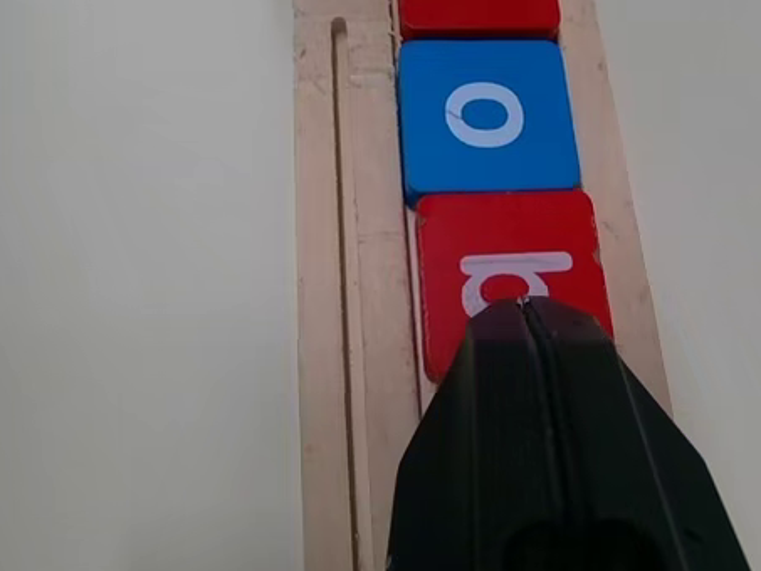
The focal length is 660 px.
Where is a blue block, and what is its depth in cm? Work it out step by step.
Position in the image: (486, 115)
Endpoints: (400, 124), (570, 106)
Span in the image = sqrt((570 - 400)**2 + (124 - 106)**2) = 171 px
True span ~ 3.2 cm
Distance = focal length * true span / span in the image = 660 * 3.2 / 171 = 12.4 cm
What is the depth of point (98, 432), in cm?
10.6
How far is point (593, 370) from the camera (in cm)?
7.3
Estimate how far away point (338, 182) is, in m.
0.119
